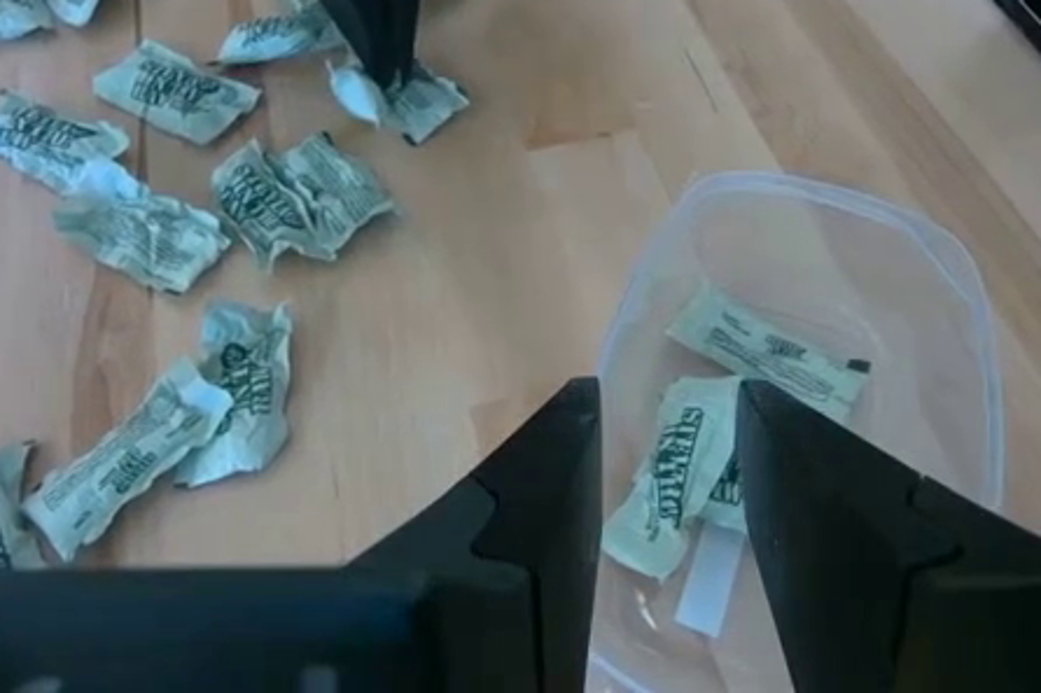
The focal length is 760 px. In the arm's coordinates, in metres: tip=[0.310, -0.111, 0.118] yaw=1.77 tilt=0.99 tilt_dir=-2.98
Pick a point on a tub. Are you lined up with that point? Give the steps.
Tub: pixel (948, 320)
Going straight down, the gripper lands at: (615, 605)
Offset right in the picture ~ 0.112 m
Offset up in the picture ~ 0.091 m
Picture right, in the arm's axes = (cos(yaw), sin(yaw)) = (cos(1.77), sin(1.77)) = (-0.198, 0.980)
Picture up, in the arm's axes = (-sin(yaw), cos(yaw)) = (-0.980, -0.198)
Move = offset right * picture right + offset up * picture up = 0.112 * (-0.198, 0.980) + 0.091 * (-0.980, -0.198) = (-0.111, 0.092) m
Target = tip + move = (0.310, -0.111) + (-0.111, 0.092) = (0.199, -0.019) m
Distance to move = sqrt((-0.111)**2 + 0.092**2) = 0.144 m
Lined up (within 0.02 m)? 0.144 >= 0.02, so no
